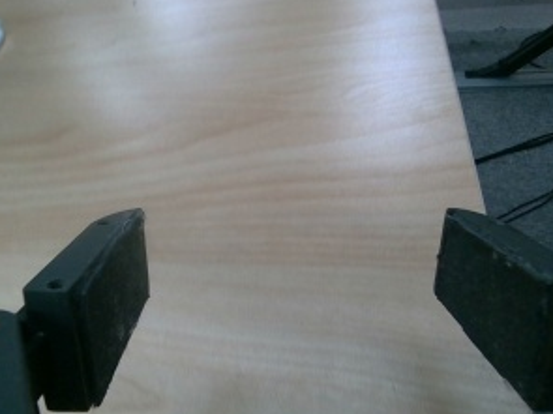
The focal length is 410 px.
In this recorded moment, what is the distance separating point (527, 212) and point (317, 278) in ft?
3.179

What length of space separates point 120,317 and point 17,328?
0.91 inches

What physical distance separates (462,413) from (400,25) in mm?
213

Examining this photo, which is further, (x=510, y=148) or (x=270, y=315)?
(x=510, y=148)

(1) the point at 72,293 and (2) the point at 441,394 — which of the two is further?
(2) the point at 441,394

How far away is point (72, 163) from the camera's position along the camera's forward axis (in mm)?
202

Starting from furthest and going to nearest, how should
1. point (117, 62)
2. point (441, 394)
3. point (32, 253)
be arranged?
point (117, 62), point (32, 253), point (441, 394)

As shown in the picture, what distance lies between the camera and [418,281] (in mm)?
138

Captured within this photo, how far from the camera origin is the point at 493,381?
11.6 cm

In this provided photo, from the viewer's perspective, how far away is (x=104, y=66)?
26.3 cm

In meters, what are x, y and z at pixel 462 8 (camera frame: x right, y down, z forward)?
(0.692, -0.743, 1.555)

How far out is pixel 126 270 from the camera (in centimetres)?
8.6

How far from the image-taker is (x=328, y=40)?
245mm

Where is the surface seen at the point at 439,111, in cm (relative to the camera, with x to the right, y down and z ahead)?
(7.5, -4.4, 19.1)

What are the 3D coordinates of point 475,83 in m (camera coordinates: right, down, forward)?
(0.599, -0.374, 1.257)

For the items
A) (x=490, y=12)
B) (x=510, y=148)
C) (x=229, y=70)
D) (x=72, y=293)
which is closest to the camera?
(x=72, y=293)

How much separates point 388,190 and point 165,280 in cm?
9.4

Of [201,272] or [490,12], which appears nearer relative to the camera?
[201,272]

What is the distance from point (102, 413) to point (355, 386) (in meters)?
0.078

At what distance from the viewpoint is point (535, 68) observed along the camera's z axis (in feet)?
4.094

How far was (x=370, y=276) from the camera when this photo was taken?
141mm

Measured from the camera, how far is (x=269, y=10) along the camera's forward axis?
0.281 metres

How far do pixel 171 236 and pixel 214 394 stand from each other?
0.214 ft
